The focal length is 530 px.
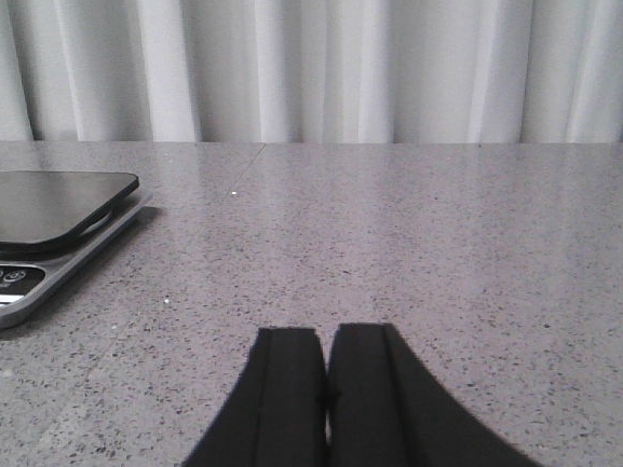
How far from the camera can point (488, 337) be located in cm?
29.3

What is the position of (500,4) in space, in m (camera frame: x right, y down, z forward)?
(0.218, -0.265, 0.613)

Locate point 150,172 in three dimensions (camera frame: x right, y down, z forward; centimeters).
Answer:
(-18.0, -6.9, 59.5)

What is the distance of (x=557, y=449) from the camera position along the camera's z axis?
221 mm

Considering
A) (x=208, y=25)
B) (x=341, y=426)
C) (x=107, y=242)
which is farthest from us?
(x=208, y=25)

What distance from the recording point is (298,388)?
84 mm

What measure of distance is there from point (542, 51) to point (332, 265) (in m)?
0.45

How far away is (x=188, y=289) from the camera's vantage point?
348mm

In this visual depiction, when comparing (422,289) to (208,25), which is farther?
(208,25)

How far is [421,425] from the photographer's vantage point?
0.240ft

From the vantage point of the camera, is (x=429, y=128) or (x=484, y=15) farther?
(x=429, y=128)

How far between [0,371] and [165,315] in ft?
0.28

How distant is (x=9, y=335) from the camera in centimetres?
30.5

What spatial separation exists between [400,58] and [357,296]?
428 millimetres

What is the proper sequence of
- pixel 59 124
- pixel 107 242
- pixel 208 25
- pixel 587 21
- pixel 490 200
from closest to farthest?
pixel 107 242 < pixel 490 200 < pixel 587 21 < pixel 208 25 < pixel 59 124

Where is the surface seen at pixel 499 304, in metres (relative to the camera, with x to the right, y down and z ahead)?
(0.114, 0.043, 0.323)

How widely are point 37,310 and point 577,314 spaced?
322 mm

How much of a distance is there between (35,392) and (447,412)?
0.801ft

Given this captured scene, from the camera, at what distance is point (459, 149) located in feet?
2.15

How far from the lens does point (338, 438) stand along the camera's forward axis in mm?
76

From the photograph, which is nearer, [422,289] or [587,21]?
[422,289]

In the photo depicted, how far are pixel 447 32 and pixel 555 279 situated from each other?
1.330 feet

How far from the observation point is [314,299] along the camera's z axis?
1.093ft
